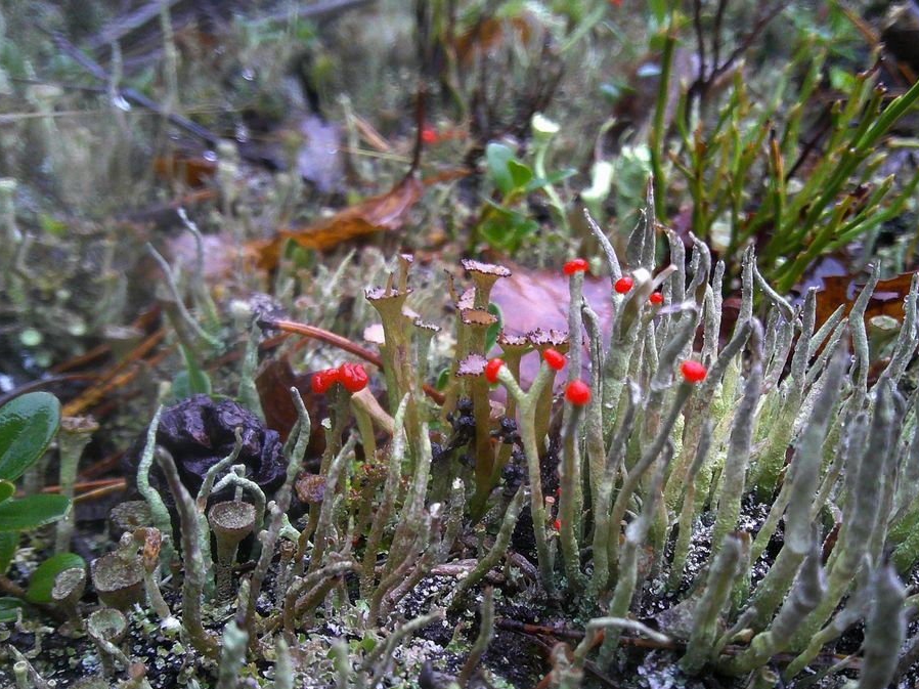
From the lens, the lichen stalk located at column 189, row 559 is about 8.8 centimeters away.
Edge to edge, the lichen stalk located at column 189, row 559 spans 0.2 centimeters.
The estimated length of the lichen stalk located at column 189, row 559 is 1.8 centimeters.
The z-distance from the camera to the dark round object is 11.1 centimeters.
